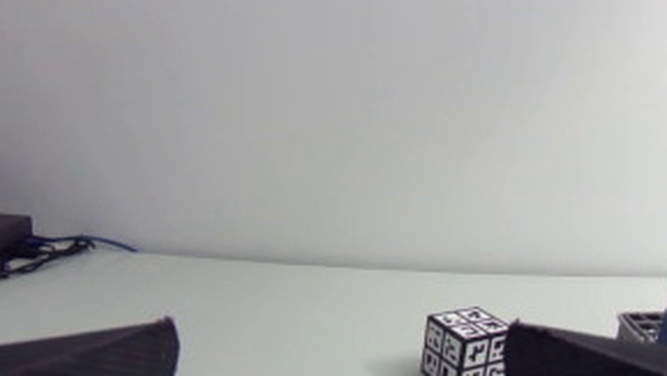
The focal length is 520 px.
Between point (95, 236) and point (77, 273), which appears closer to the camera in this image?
point (77, 273)

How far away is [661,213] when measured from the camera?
784 millimetres

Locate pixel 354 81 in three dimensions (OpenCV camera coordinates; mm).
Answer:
(31, -159, 770)

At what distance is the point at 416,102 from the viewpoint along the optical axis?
771 millimetres

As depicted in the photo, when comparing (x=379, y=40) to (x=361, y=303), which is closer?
(x=361, y=303)

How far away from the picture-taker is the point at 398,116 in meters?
0.776

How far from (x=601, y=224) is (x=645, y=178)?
0.114 meters

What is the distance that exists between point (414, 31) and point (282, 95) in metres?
0.220

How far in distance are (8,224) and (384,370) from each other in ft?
2.032

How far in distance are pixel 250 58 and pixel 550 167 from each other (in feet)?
1.628

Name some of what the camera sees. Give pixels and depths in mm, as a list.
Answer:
- marker cube [467, 347]: 423 mm

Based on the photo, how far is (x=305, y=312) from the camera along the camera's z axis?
623 millimetres

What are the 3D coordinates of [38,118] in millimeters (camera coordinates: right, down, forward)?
(-511, -123, 799)

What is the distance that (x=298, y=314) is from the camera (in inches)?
23.97

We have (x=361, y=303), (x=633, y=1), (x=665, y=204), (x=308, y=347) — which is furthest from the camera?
(x=665, y=204)

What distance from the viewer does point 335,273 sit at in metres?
0.773

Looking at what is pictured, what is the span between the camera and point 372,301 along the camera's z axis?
0.667 meters

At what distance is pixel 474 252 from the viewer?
2.647 ft
